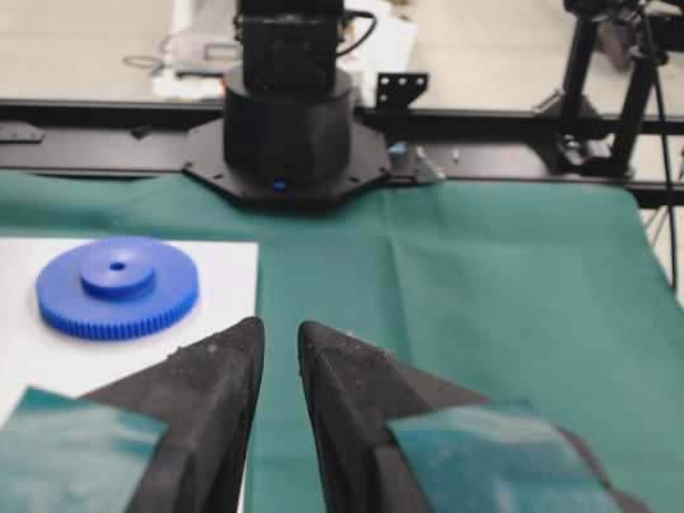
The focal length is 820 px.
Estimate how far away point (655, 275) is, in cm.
62.5
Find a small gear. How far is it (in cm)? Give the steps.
Position in the image: (118, 287)
Edges: (38, 302), (197, 275)
Size in the image = √((197 − 38)² + (302 − 275)²) = 161 px
Real size ≈ 11.2 cm
Depth = focal length × real size ÷ size in the image = 820 × 11.2 ÷ 161 = 57.0 cm
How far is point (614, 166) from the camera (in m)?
0.78
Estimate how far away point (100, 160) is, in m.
0.79
